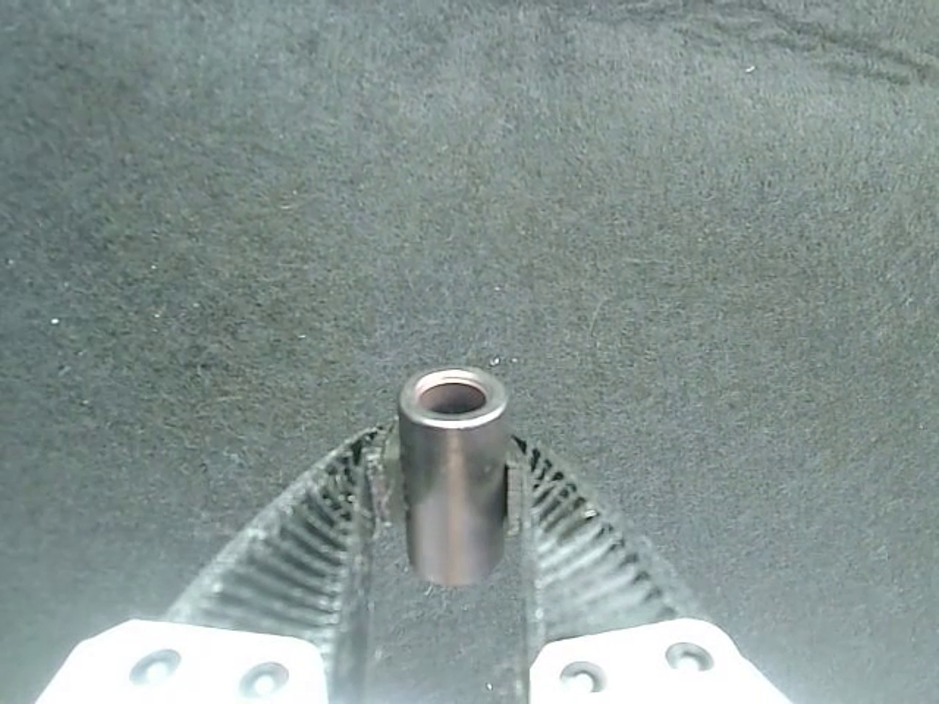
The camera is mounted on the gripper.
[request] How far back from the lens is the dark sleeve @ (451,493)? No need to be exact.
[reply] 11 centimeters
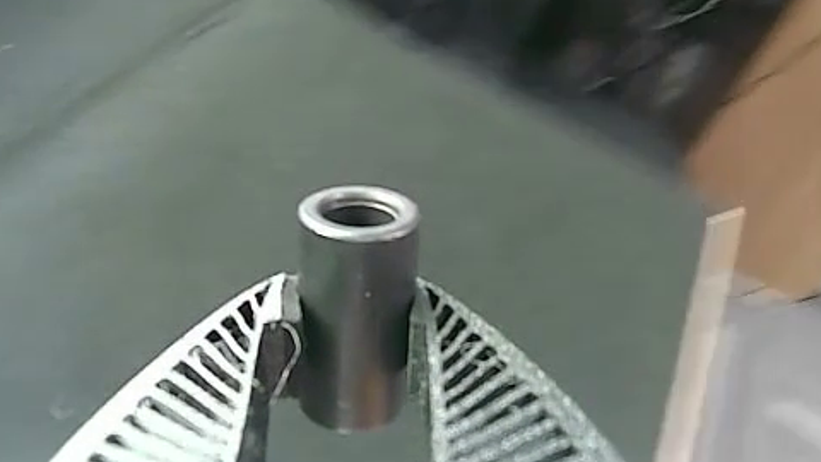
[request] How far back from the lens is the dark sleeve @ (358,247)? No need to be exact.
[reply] 12 centimeters
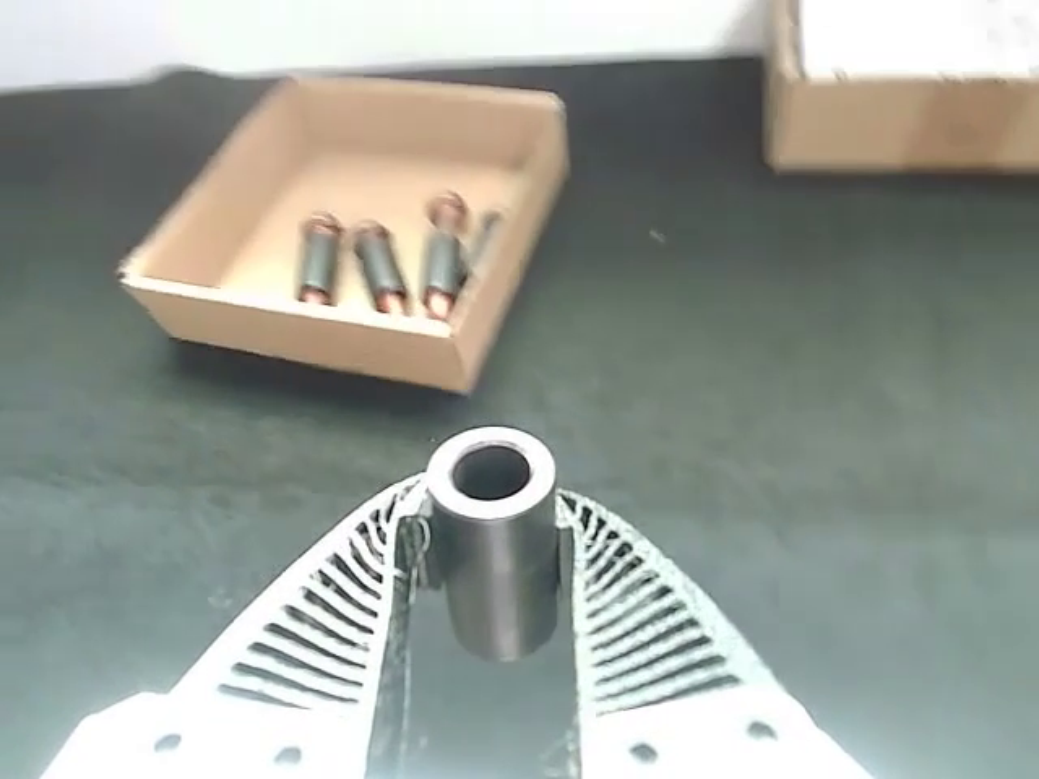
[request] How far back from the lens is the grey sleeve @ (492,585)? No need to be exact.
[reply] 12 centimeters
